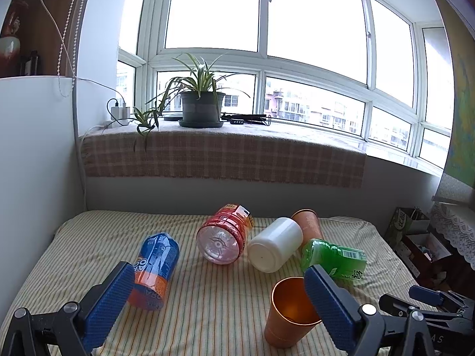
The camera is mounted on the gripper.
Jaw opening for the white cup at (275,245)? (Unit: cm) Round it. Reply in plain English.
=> The span of the white cup at (275,245) from edge to edge is 7 cm.
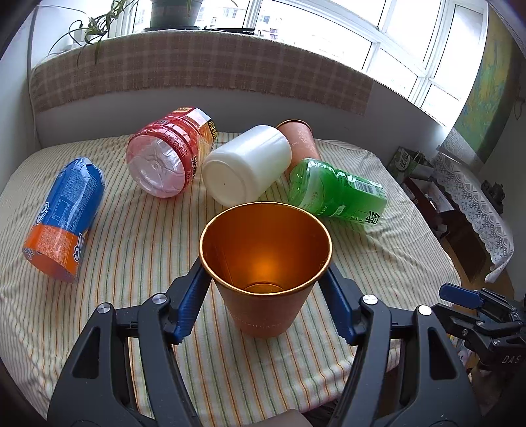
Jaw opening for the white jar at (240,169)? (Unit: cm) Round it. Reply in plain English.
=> The span of the white jar at (240,169) from edge to edge is 7 cm.
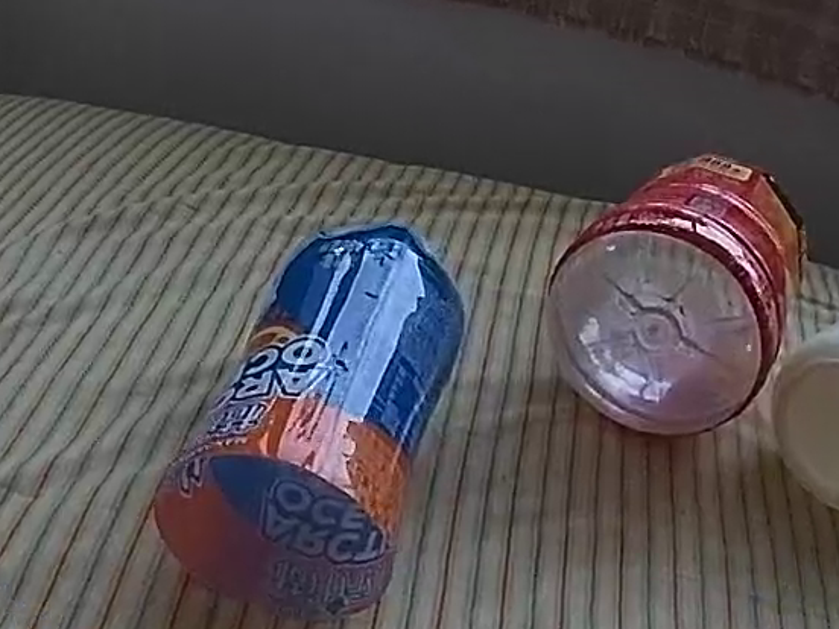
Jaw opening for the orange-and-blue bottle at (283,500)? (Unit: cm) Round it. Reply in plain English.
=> The span of the orange-and-blue bottle at (283,500) from edge to edge is 5 cm.
